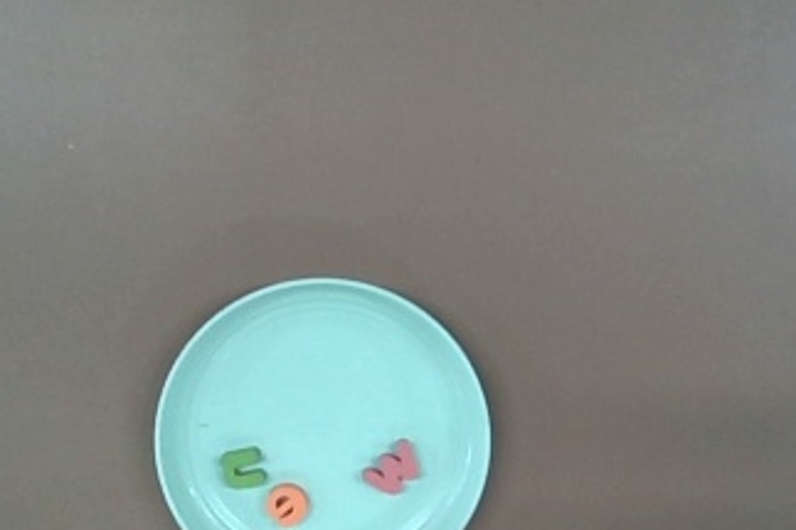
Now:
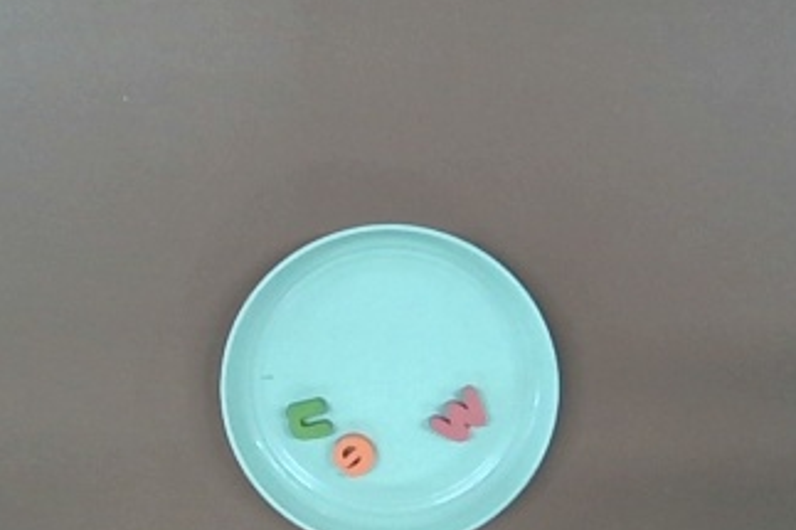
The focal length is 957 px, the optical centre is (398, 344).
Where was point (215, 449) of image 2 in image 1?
[148, 496]
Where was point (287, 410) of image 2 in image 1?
[221, 459]
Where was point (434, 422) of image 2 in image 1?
[368, 474]
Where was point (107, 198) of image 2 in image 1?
[48, 243]
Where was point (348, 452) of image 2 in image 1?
[282, 502]
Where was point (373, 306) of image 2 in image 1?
[310, 358]
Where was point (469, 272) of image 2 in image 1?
[405, 327]
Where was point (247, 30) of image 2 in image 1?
[194, 85]
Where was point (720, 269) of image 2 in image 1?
[650, 331]
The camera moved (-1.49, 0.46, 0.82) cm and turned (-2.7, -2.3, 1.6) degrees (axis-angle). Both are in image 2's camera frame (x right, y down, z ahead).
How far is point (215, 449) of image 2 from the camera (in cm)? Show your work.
Same point in image 1: (148, 496)
Lens distortion: small
Corrected for the turn = (148, 496) rotated by (2.7, 2.3, -1.6) degrees = (194, 455)
Shift in x = 194 - 215 = -21 px
Pixels from centre = 194 - 398 = -204 px
Depth = (focal length * move right - pixels from centre * move ahead) / shift = (957 * (-1.49) - (-204) * 0.82) / (-21) = (-1425.93 - (-167.28)) / (-21) = -1258.65 / (-21) = 59.9 cm
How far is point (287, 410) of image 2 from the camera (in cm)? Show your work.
Same point in image 1: (221, 459)
Lens distortion: small
Corrected for the turn = (221, 459) rotated by (2.7, 2.3, -1.6) degrees = (264, 417)
Shift in x = 264 - 287 = -23 px
Pixels from centre = 264 - 398 = -134 px
Depth = (focal length * move right - pixels from centre * move ahead) / shift = (957 * (-1.49) - (-134) * 0.82) / (-23) = (-1425.93 - (-109.88)) / (-23) = -1316.05 / (-23) = 57.2 cm
